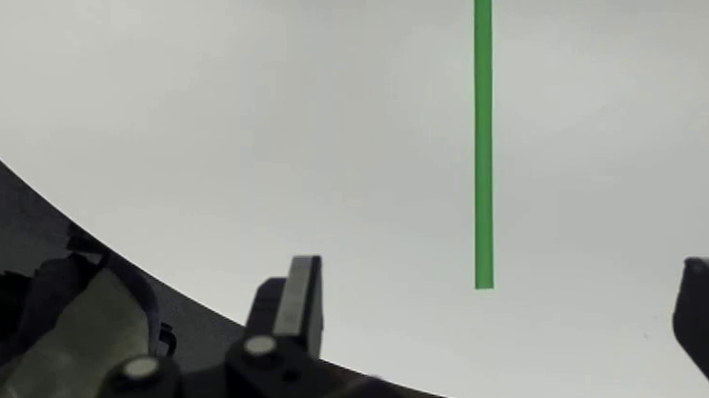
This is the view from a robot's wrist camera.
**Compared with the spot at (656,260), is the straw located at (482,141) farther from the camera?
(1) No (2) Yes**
1

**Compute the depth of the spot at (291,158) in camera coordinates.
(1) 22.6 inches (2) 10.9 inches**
1

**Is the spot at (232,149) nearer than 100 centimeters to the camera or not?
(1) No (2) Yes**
2

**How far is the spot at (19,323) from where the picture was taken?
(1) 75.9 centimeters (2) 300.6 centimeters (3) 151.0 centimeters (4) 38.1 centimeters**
3

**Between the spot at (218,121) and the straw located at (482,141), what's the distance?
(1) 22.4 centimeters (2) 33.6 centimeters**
2

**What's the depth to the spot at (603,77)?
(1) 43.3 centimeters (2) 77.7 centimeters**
1

